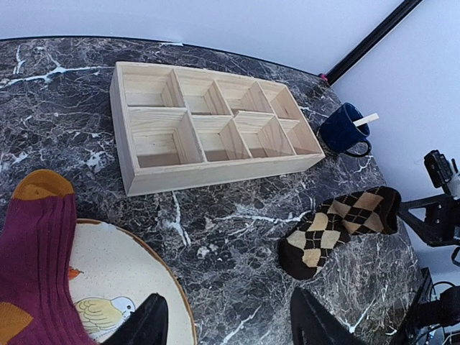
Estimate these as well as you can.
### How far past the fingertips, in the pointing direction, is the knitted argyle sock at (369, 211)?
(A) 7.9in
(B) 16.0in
A

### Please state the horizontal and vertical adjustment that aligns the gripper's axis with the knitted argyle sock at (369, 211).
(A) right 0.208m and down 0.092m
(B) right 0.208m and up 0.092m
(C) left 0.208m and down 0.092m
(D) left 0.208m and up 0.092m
A

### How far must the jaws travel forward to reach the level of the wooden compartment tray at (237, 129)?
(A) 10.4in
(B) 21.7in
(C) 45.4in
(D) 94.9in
A

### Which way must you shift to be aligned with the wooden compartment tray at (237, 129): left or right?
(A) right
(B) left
A

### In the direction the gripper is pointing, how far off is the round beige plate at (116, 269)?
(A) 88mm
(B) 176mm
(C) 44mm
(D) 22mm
A

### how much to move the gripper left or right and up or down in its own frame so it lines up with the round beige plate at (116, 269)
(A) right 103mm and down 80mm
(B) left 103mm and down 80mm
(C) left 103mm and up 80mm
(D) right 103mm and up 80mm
B

